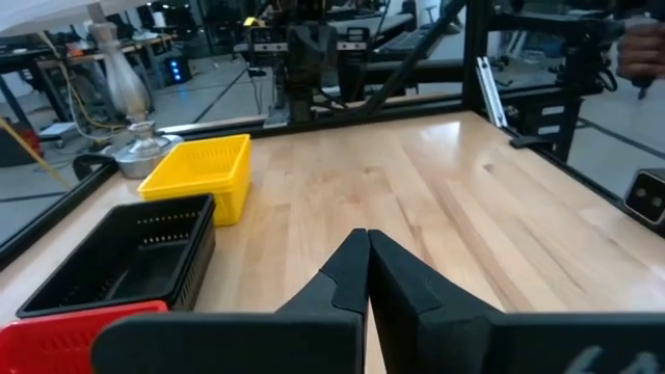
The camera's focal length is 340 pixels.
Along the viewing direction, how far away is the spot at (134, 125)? The spot at (134, 125) lies at roughly 60.2 centimetres from the camera.
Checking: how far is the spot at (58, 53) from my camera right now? The camera is separated from the spot at (58, 53) by 342.3 centimetres.
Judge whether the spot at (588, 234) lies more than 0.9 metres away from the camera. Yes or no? No
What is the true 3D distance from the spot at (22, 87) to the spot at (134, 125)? The actual distance between the spot at (22, 87) and the spot at (134, 125) is close to 450.8 centimetres.
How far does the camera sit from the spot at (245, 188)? The range from the camera to the spot at (245, 188) is 47.7 centimetres.
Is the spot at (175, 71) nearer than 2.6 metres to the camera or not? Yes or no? No
